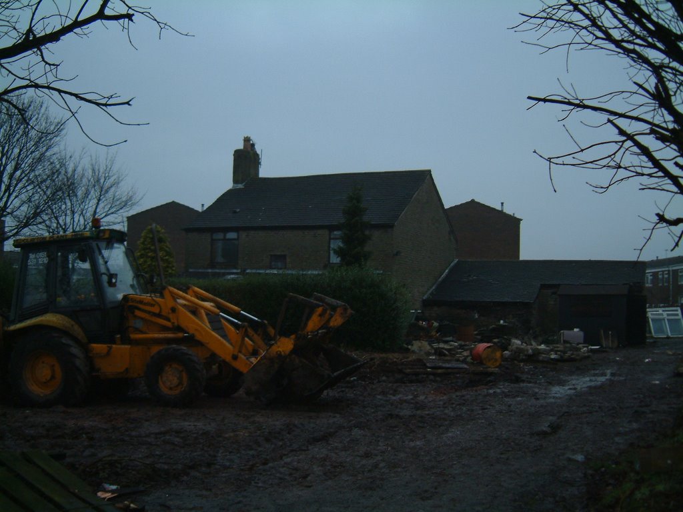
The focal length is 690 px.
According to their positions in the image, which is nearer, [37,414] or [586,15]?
[586,15]

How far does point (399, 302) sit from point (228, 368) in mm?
11555

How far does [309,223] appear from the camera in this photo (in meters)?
34.4

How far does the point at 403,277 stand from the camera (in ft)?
109

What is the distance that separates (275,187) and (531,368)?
23829 mm

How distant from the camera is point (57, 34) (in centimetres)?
482

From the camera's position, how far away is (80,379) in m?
10.3

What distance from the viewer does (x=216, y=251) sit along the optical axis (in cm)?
3678

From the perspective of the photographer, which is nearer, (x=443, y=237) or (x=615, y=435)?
(x=615, y=435)

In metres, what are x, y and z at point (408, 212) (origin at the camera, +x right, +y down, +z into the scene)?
(3.28, -2.14, 33.97)

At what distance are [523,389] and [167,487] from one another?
8897mm

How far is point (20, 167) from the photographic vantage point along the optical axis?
2352 cm

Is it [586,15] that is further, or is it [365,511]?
[365,511]

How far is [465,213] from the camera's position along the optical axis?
49500 mm

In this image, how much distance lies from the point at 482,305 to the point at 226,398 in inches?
910

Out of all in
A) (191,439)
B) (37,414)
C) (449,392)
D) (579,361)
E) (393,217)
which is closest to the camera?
(191,439)

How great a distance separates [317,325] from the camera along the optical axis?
34.1 ft

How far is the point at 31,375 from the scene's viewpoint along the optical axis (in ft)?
35.4

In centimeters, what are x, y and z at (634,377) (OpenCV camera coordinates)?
(672, 279, 1591)

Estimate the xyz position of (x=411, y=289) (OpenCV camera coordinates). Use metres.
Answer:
(3.39, 1.64, 33.81)

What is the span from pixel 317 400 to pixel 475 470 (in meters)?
4.75

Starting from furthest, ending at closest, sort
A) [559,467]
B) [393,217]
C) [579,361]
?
[393,217]
[579,361]
[559,467]

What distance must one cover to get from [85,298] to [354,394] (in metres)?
4.95
